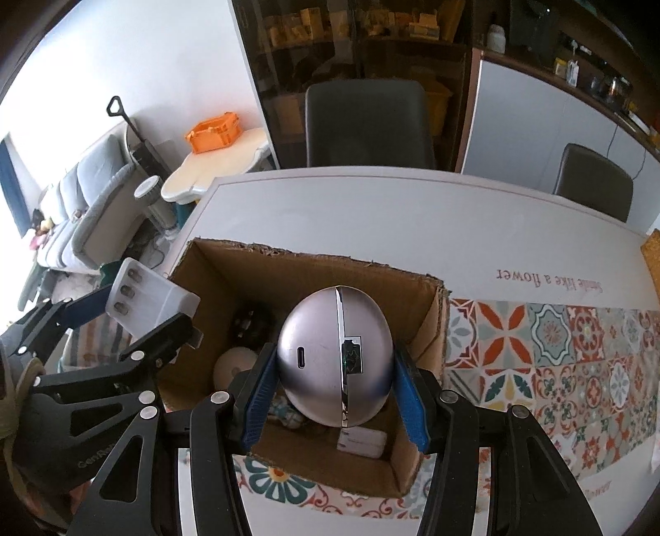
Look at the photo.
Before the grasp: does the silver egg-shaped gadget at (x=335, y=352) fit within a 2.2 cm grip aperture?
No.
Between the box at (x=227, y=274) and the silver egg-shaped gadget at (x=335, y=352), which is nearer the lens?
The silver egg-shaped gadget.
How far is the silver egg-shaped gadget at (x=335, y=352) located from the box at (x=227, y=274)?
20.4 cm.
